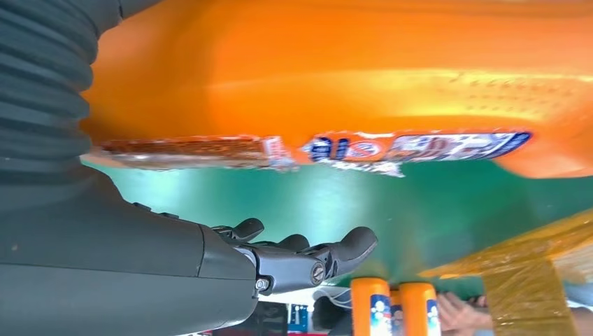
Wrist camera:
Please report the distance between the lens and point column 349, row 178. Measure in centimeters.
28.8
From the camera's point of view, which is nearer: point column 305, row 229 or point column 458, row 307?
point column 305, row 229
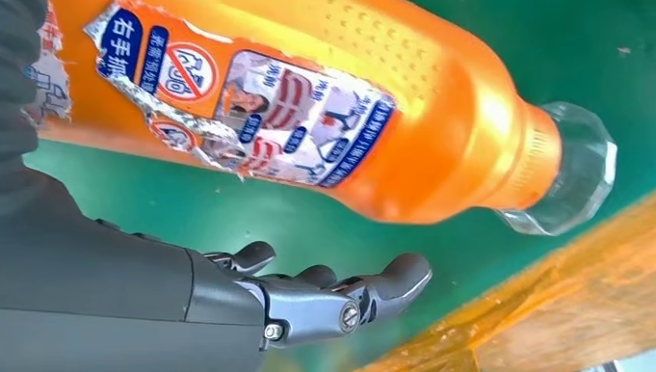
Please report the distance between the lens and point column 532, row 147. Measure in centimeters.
16.0
